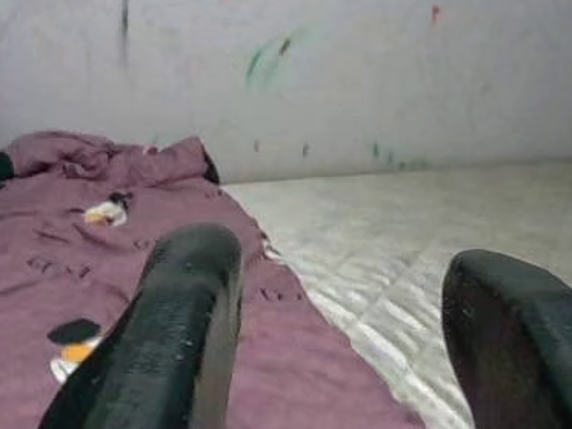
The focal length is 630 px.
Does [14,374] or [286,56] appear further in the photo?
[286,56]

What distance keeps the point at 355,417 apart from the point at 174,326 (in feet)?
1.54

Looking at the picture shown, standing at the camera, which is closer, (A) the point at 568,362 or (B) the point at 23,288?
(A) the point at 568,362

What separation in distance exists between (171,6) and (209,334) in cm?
133.0

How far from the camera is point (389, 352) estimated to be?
0.67 meters

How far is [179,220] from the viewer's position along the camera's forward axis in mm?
1011

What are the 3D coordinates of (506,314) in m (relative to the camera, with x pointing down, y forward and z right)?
(0.013, 0.078, 0.028)

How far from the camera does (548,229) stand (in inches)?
42.43

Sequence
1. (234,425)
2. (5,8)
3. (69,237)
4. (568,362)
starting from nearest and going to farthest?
(568,362) < (234,425) < (69,237) < (5,8)

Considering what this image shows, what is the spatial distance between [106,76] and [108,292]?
26.18 inches

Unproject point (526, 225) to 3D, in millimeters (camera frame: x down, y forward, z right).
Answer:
(20, 1109, 434)

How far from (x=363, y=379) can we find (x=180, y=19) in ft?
3.20

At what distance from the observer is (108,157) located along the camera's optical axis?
124.9 centimetres

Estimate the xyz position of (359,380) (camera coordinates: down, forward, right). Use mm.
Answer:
(153, 569, 67)

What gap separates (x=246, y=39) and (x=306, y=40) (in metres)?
0.14

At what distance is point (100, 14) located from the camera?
1.26 meters

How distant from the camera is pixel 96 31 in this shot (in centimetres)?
126.6

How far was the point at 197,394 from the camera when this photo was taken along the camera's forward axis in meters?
0.06

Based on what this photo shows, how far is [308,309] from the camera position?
0.71 m

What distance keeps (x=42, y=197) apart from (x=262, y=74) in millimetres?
557

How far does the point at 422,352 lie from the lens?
665 mm

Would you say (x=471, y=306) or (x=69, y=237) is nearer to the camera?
(x=471, y=306)

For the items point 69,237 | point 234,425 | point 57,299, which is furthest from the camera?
point 69,237
